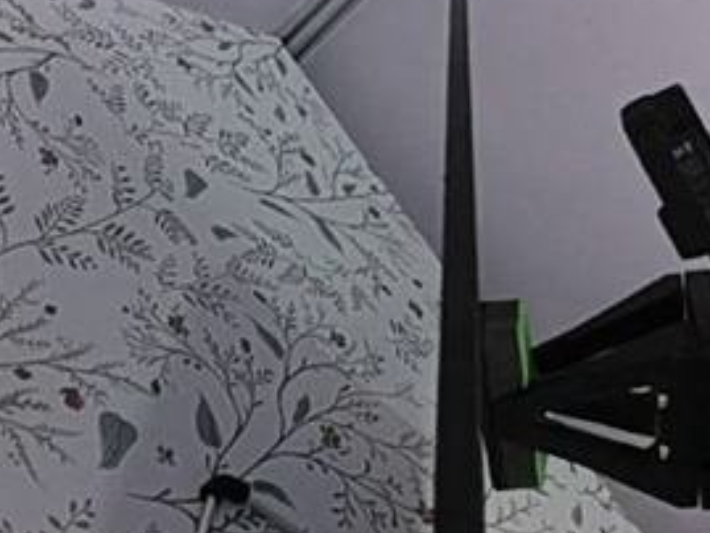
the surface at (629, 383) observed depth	29.5 cm
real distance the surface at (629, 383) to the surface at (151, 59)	45.1 cm
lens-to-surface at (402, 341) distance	63.4 cm
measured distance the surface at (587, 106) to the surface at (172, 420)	50.9 cm
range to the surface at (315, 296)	58.6 cm
